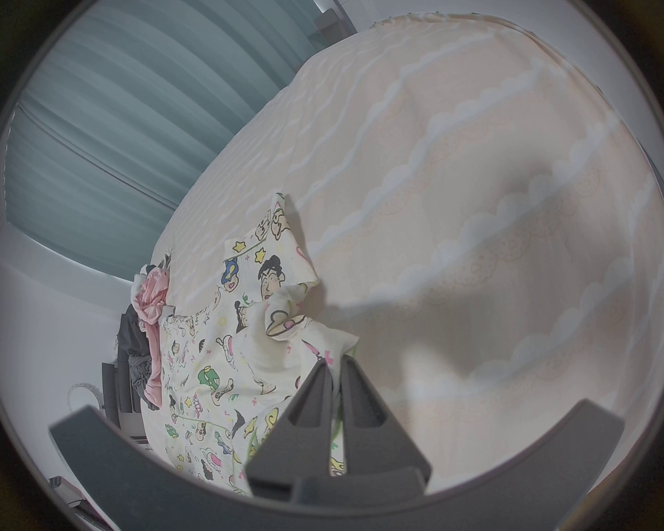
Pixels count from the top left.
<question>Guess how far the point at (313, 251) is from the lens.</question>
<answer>19.3 cm</answer>
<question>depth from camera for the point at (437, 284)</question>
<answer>10.6 cm</answer>
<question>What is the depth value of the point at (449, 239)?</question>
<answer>10.0 cm</answer>
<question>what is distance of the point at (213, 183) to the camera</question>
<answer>59.4 cm</answer>
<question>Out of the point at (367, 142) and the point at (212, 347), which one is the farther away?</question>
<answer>the point at (212, 347)</answer>
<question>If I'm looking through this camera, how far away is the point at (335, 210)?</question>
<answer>18.5 cm</answer>
